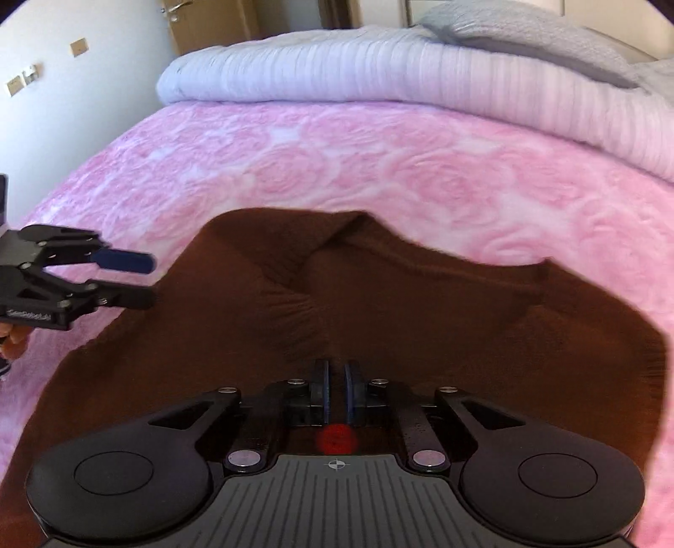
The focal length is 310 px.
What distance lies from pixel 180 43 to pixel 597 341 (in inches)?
74.36

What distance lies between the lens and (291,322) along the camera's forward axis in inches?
7.90

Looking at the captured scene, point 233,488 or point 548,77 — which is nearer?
point 233,488

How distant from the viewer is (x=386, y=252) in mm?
230

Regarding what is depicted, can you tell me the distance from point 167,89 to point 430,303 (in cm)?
93.3

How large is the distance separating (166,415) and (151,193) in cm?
43.4

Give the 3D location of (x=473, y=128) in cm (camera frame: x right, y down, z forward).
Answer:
(18.7, -22.4, 36.0)

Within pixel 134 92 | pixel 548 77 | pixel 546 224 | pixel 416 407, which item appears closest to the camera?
pixel 416 407

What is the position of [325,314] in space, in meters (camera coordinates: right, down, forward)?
(-0.007, 0.014, 0.205)

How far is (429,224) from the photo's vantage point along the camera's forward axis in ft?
0.85

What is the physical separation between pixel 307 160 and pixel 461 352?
0.945 ft

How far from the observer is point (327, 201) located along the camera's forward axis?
0.976 feet

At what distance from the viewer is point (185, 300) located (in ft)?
0.73

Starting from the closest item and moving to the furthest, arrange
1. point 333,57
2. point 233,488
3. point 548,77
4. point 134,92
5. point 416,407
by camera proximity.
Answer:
point 233,488 → point 416,407 → point 548,77 → point 333,57 → point 134,92

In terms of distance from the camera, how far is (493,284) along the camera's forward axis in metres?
0.20

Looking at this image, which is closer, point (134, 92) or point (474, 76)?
point (474, 76)

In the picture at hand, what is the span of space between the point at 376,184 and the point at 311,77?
1.054 feet

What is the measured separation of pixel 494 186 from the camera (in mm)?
280

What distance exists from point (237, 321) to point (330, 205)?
0.483 ft

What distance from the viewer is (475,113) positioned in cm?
37.8

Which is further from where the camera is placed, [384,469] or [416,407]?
[416,407]

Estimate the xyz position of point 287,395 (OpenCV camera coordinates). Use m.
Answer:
(-0.016, 0.033, 0.096)

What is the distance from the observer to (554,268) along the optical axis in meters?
0.20
